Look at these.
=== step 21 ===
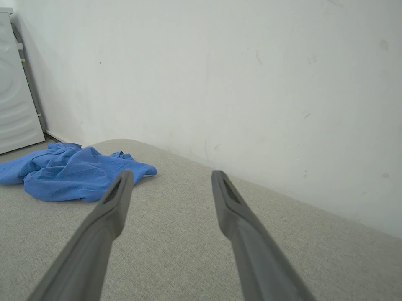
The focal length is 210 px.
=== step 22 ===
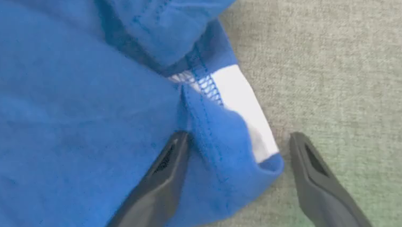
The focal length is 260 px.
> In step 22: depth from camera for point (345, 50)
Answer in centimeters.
Approximately 10.8 cm.
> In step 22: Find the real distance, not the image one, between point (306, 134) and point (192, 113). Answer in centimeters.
Roughly 4.5 cm.
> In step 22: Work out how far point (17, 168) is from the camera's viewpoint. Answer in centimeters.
About 9.6 cm from the camera.
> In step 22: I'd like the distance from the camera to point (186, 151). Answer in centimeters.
Roughly 9.6 cm from the viewpoint.
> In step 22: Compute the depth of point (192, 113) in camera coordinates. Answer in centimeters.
Somewhere near 9.8 cm.
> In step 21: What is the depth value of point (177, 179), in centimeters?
The depth is 40.7 cm.
